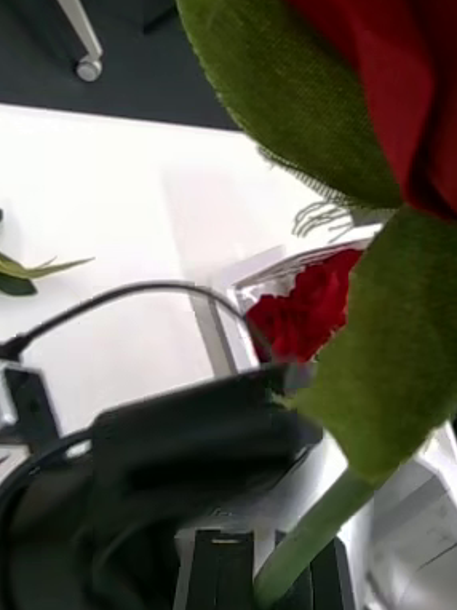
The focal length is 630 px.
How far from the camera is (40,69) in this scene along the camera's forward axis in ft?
5.136

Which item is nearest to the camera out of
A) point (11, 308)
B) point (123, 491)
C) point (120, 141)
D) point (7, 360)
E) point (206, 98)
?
point (123, 491)

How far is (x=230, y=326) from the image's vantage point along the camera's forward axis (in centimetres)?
65.7

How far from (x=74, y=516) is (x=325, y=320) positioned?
1.382ft

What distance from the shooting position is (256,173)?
0.839m

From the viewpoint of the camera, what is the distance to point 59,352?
1.742 feet

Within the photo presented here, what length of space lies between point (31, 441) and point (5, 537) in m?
0.065

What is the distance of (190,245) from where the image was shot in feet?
2.278

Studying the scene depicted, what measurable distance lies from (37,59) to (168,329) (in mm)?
1212

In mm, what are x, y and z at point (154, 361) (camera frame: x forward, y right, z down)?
(608, -69, 52)

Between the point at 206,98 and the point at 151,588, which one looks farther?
the point at 206,98

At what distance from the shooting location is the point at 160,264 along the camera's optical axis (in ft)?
2.134

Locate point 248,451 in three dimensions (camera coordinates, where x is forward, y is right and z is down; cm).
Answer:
(23.2, 0.8, 5.2)

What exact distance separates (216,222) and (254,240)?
2.82 inches

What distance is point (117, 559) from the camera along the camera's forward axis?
26.4 centimetres

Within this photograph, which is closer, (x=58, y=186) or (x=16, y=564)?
(x=16, y=564)

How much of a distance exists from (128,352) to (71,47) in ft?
4.458

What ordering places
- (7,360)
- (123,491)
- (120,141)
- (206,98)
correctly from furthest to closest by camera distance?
(206,98)
(120,141)
(7,360)
(123,491)

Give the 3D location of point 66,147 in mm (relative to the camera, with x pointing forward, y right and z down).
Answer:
(590, -153, -150)

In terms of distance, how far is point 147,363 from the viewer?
60.2cm

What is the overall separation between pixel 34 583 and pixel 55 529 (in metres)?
0.027

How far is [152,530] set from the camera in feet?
0.856
